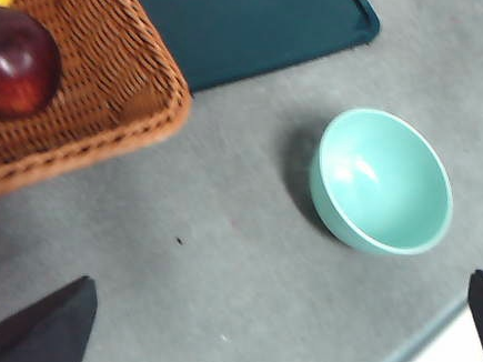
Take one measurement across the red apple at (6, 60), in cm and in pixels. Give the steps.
Physical size ≈ 6.4 cm
Edge pixels: (6, 8), (6, 118)
Size in pixels = 118 - 8 = 110 px
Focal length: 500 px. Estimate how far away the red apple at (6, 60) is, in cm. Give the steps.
Distance from the camera = focal length · physical size / size in pixels = 500 · 6.4 / 110 = 29.1 cm
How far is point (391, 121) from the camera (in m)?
0.421
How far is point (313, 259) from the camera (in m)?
0.394
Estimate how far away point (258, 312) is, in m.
0.356
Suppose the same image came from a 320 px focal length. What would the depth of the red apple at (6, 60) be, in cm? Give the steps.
Distance from the camera = focal length · physical size / size in pixels = 320 · 6.4 / 110 = 18.6 cm
